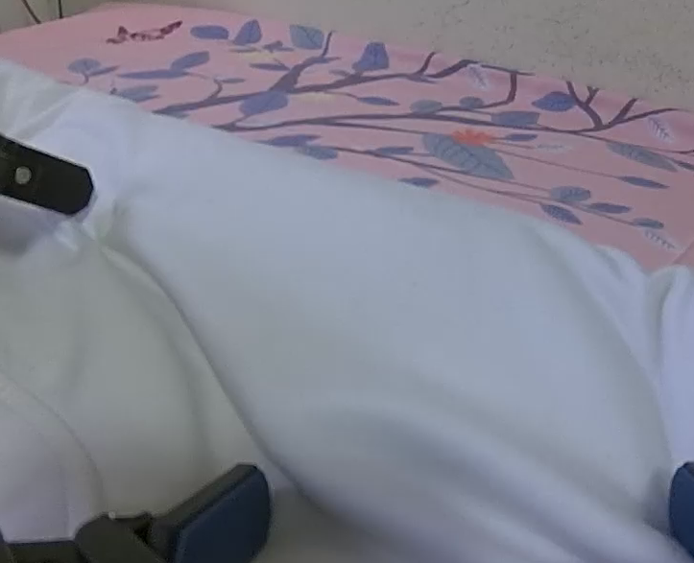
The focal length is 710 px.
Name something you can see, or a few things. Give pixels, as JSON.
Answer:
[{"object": "white T-shirt", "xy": [364, 293]}]

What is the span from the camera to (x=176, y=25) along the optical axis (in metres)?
0.615

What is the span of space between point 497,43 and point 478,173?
0.188m

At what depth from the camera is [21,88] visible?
1.120ft

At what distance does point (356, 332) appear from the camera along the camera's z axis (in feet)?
0.611

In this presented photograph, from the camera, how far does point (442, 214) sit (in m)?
0.213

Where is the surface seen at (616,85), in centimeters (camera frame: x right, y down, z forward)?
(17.8, -13.5, 44.9)

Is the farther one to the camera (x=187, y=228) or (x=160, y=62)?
(x=160, y=62)

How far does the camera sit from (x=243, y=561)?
12.3cm

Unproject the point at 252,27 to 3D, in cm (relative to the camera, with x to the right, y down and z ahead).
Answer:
(-8.7, -21.9, 59.6)

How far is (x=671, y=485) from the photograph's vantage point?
13.2 centimetres

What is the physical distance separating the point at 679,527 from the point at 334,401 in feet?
0.267

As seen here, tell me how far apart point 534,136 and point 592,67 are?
0.303 feet

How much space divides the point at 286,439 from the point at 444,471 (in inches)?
1.44

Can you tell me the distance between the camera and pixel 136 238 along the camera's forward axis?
238 millimetres

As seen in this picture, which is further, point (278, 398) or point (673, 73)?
point (673, 73)

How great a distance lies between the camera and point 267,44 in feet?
1.888

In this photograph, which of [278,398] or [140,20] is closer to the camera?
[278,398]
